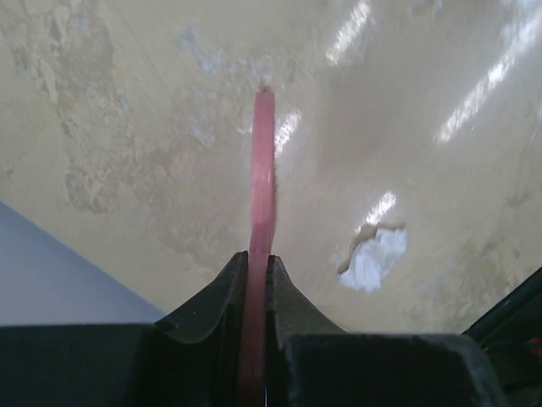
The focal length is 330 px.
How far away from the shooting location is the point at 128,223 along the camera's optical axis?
45.6 cm

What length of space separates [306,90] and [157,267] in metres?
0.32

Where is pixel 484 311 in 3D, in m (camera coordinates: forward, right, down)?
(0.382, 0.244, 0.123)

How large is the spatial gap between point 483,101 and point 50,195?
21.79 inches

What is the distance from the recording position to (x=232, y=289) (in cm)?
9.9

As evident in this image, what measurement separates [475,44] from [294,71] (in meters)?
0.17

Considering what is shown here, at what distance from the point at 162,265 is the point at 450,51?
42.9 cm

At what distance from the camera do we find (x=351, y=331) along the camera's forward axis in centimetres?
43.2

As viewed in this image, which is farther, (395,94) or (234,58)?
(234,58)

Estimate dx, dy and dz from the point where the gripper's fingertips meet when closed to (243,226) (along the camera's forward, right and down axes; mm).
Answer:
(268, -33, 1)

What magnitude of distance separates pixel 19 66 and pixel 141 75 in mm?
173

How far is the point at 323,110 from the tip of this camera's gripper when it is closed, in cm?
24.4

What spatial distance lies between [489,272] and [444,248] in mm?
57

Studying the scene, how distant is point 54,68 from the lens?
0.40 metres

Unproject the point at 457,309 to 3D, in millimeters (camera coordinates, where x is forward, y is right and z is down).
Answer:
(388, 215, 122)

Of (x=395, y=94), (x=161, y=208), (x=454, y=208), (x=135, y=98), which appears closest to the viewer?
(x=395, y=94)

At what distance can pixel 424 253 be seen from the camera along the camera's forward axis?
0.38 meters

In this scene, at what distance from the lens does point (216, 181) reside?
405 millimetres

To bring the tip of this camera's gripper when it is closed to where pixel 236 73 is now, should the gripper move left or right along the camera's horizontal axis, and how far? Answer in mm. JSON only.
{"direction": "left", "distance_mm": 35}

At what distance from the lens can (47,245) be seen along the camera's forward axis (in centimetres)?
51.1

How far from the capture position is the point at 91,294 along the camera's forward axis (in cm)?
49.1

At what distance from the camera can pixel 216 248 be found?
43.6cm

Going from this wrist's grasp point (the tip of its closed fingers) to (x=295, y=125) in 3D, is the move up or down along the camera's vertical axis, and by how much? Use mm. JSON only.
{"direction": "up", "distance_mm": 113}

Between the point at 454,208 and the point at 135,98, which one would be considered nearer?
the point at 454,208

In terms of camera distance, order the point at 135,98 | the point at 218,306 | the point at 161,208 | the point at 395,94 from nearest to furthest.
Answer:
the point at 218,306 → the point at 395,94 → the point at 135,98 → the point at 161,208

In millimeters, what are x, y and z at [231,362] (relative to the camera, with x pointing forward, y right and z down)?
(79, -11, 37)
